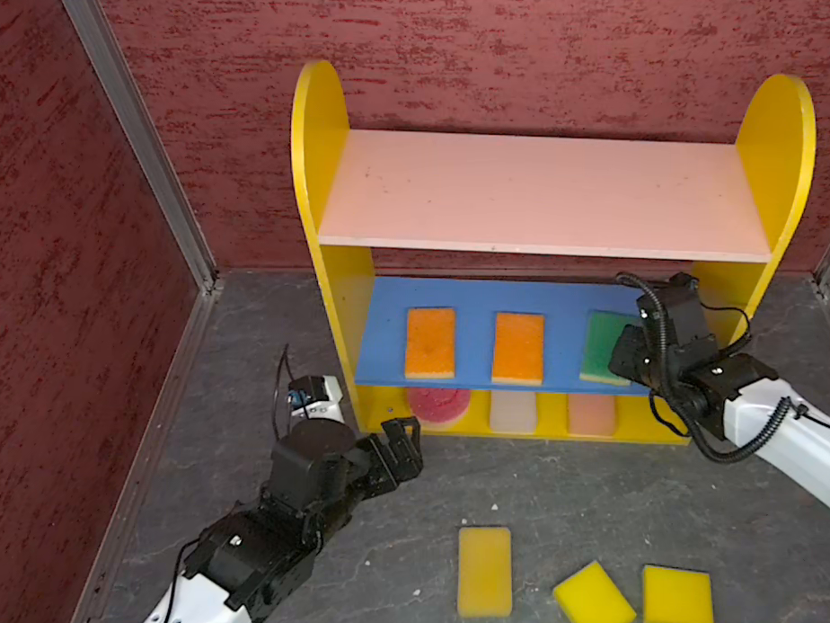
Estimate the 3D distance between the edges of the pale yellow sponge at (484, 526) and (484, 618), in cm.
11.7
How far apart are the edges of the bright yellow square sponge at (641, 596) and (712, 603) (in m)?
0.091
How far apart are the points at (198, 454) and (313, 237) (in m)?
0.478
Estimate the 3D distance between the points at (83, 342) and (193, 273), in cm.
36.1
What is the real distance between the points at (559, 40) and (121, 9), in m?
0.608
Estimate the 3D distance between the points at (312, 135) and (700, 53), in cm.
59.6
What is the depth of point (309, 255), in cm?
72.7
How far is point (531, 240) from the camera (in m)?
0.706
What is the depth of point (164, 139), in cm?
105.7
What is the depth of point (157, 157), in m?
1.060
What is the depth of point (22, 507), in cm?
78.0
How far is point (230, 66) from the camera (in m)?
0.955
